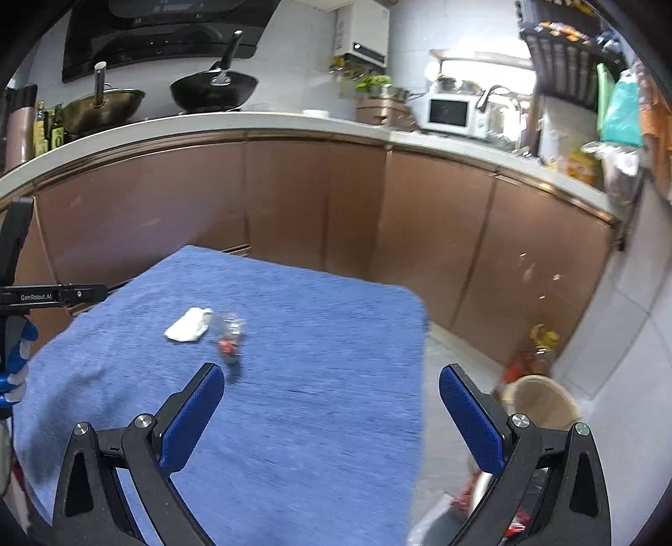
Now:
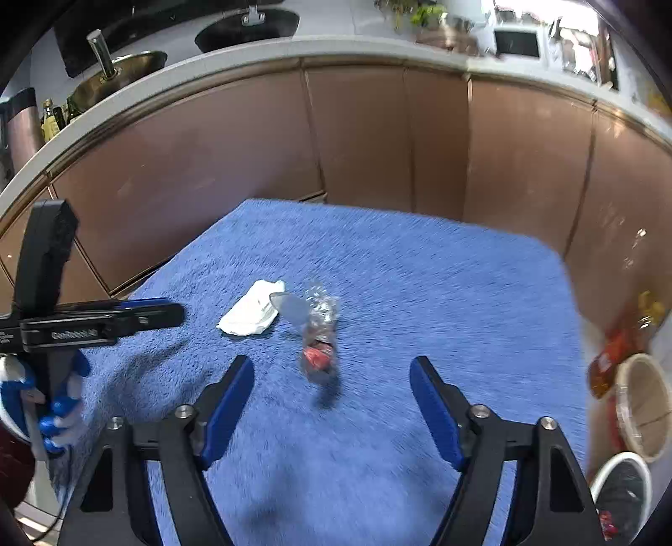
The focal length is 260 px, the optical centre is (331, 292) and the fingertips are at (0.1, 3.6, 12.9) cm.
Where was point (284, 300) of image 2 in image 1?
[212, 319]
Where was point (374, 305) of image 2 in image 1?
[268, 328]
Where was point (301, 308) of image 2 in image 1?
[221, 325]
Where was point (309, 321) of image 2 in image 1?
[225, 332]
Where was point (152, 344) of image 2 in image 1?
[114, 345]
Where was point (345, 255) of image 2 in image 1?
[254, 295]
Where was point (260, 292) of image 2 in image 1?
[194, 314]
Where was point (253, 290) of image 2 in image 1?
[189, 312]
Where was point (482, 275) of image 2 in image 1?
[347, 312]
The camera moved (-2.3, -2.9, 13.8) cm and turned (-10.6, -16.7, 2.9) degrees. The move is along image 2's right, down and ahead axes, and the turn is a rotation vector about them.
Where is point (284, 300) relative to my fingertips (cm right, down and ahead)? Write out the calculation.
In image 1: (212, 319)
Lens distortion: too large to triangulate
Estimated depth ~ 21.4 cm
Right of the camera = (x - centre x) * depth / focal length = (284 - 331) * 21.4 / 260 = -3.9 cm
Down from the camera = (y - centre y) * depth / focal length = (300 - 292) * 21.4 / 260 = 0.7 cm
From the fingertips = (right, down, depth) - fingertips = (-3.9, 0.7, 21.4) - (0.1, 3.6, 12.9) = (-4.0, -2.9, 8.5) cm
Between the fingers? no
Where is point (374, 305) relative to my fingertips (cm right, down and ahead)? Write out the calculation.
In image 1: (268, 328)
Lens distortion: too large to triangulate
Estimated depth ~ 24.6 cm
Right of the camera = (x - centre x) * depth / focal length = (374 - 331) * 24.6 / 260 = 4.1 cm
Down from the camera = (y - centre y) * depth / focal length = (305 - 292) * 24.6 / 260 = 1.2 cm
From the fingertips = (right, down, depth) - fingertips = (4.1, 1.2, 24.6) - (0.1, 3.6, 12.9) = (4.0, -2.4, 11.7) cm
Between the fingers? no
